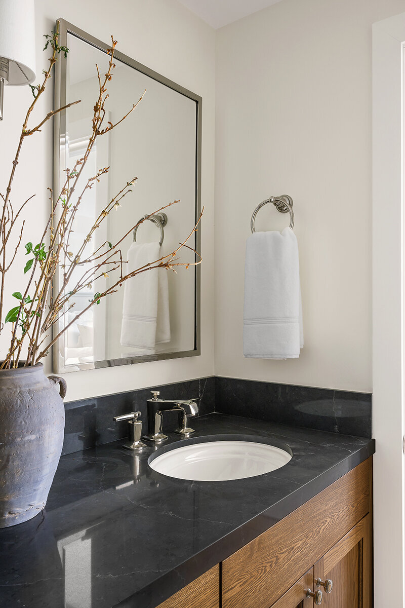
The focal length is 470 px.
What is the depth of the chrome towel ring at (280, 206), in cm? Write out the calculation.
Edge pixels: (251, 217), (294, 217)
Actual span ≈ 15.8 cm
Span in the image = 294 - 251 = 43 px
Distance from the camera = focal length * actual span / span in the image = 470 * 15.8 / 43 = 172.7 cm
